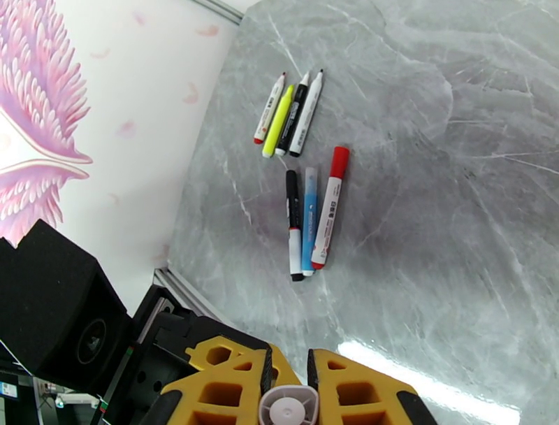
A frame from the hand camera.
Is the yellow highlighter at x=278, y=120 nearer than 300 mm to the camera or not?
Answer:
no
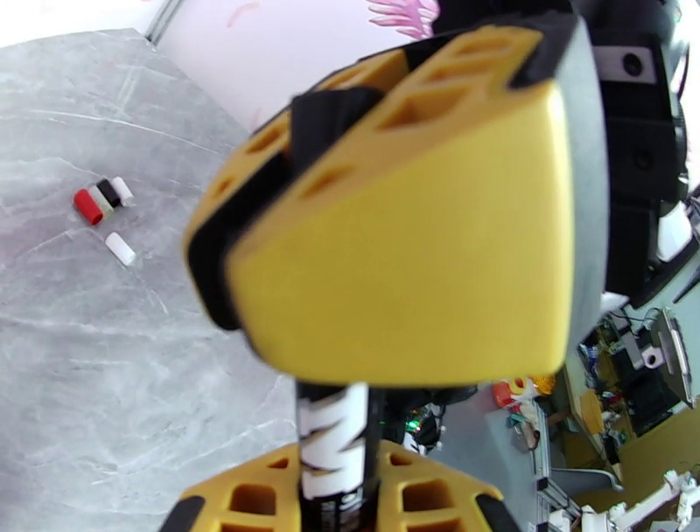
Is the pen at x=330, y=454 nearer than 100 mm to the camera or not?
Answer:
yes
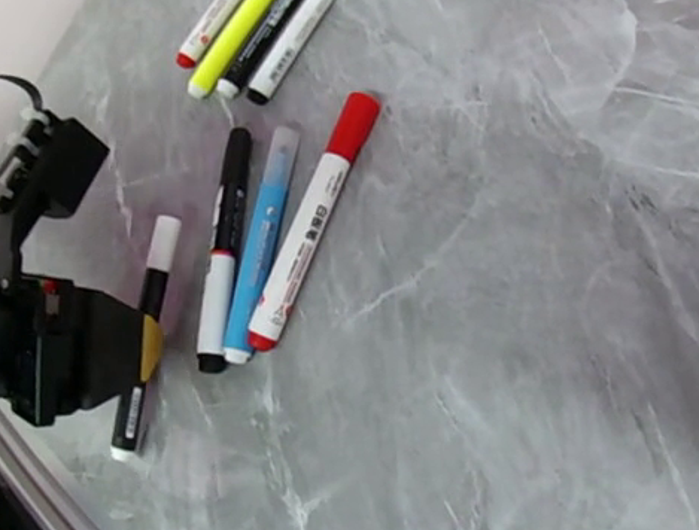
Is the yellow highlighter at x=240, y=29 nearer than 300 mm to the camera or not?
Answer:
no
